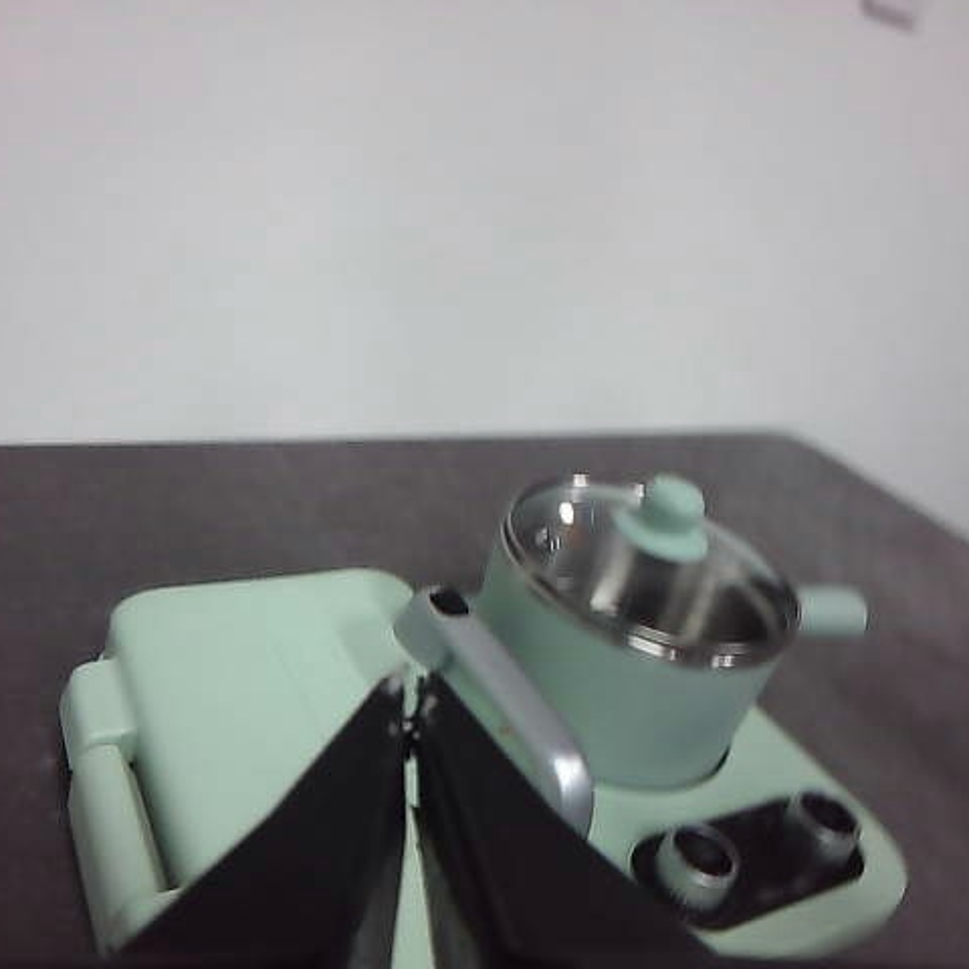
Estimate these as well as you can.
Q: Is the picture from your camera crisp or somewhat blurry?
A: It is somewhat blurry, with soft edges on many parts of the scene.
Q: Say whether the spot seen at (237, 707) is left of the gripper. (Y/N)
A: Y
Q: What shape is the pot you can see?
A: The pot is round, like a short cylinder.
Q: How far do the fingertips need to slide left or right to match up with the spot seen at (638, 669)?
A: right by 4.1 inches
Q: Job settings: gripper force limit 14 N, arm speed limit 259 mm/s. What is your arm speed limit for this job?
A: 259 mm/s
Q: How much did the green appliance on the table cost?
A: Can't tell from a photo.
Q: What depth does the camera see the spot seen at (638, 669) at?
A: 16.6 inches
